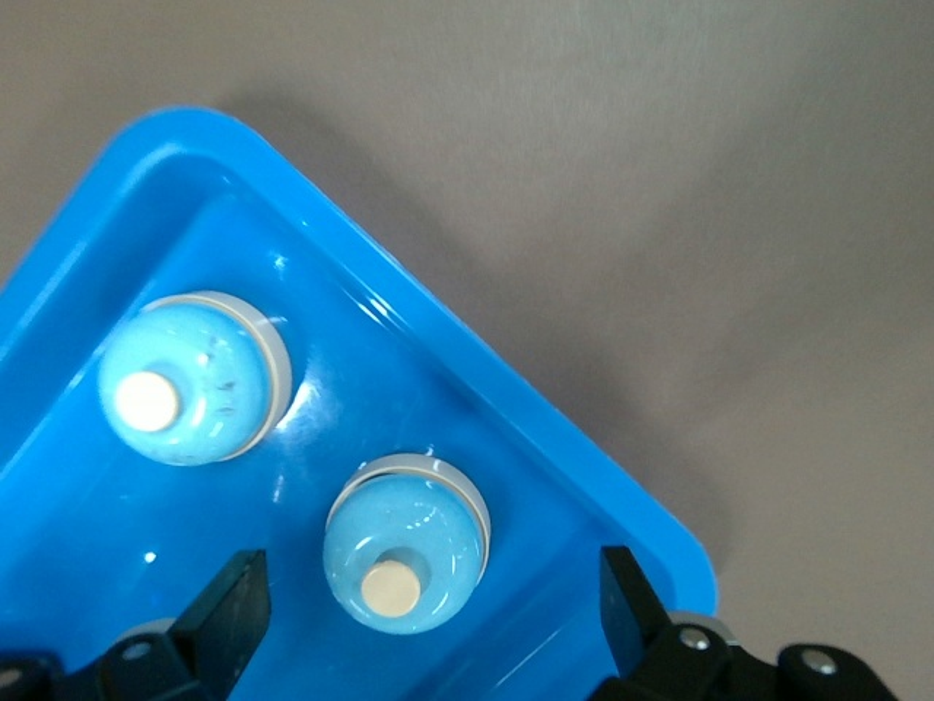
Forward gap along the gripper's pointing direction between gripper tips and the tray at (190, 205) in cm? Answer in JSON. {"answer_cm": 5.3}
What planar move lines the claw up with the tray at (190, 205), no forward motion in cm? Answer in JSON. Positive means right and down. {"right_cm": -9.0, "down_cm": -10.8}
